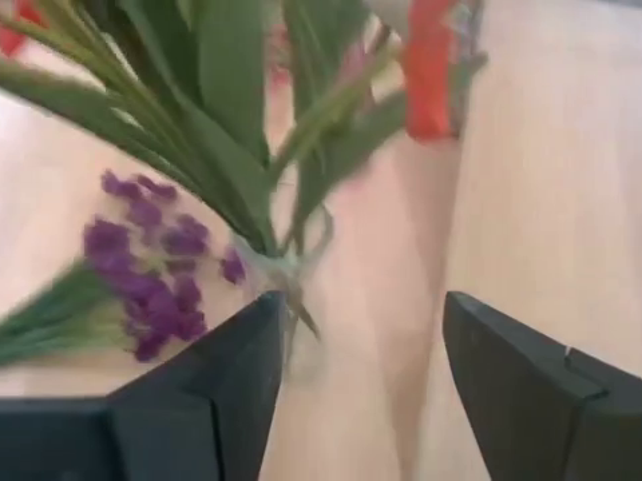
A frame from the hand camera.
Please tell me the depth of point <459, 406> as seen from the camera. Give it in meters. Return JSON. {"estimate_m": 0.143}
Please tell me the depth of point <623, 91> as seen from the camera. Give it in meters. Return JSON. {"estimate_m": 0.239}
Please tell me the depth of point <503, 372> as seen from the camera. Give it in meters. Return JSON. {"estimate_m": 0.077}
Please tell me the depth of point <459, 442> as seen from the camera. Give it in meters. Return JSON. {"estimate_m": 0.137}
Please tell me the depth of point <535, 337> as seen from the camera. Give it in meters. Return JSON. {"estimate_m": 0.078}
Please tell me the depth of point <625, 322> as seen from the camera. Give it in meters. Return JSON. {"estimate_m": 0.160}
